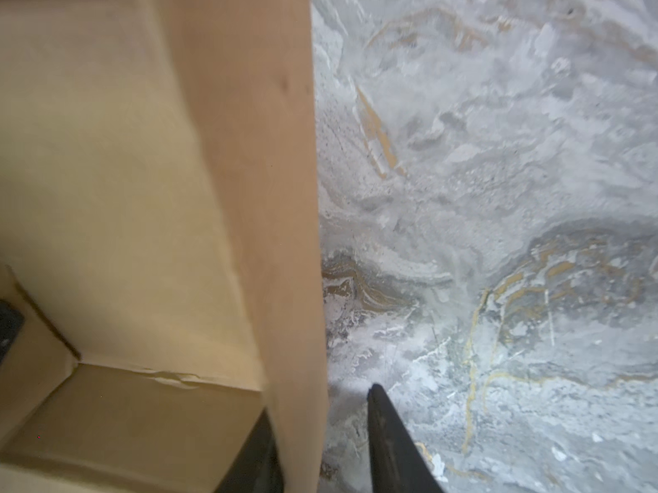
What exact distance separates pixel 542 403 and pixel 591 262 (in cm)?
7.2

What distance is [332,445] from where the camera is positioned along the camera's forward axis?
6.22 inches

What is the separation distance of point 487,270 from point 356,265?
7.0cm

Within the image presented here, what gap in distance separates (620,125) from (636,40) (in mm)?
42

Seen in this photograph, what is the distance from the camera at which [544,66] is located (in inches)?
5.87

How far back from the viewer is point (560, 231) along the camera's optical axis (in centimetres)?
14.6

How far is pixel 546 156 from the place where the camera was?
0.147 m

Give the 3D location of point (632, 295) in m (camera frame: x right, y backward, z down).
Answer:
(0.152, -0.140, 0.023)

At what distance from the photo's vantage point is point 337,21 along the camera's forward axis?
0.544 feet

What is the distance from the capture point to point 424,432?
0.152 m

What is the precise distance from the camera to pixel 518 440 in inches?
5.72

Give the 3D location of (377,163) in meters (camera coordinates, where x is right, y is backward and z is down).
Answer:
(0.027, -0.160, -0.044)

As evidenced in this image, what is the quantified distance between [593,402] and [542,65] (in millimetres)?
165

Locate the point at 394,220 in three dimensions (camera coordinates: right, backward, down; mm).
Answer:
(37, -157, -14)

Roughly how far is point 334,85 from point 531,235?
0.441 ft

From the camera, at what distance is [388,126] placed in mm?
160

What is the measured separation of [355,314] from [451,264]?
0.190 ft

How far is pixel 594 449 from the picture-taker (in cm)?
14.0
